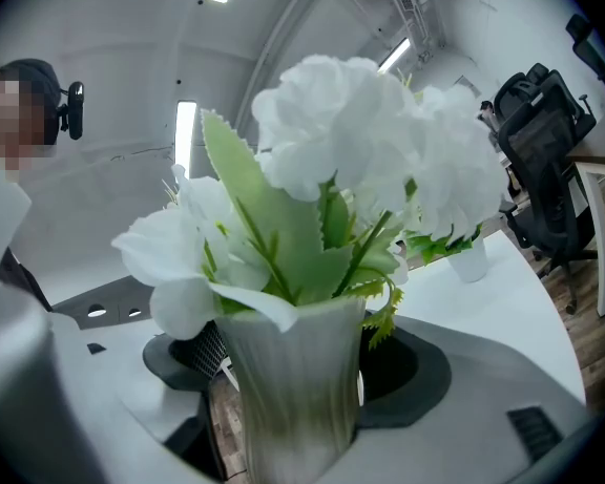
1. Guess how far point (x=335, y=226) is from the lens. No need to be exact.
4 in
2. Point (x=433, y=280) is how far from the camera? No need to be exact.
16 in
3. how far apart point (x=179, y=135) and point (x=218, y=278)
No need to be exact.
88 in
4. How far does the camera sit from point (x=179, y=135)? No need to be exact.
52 in
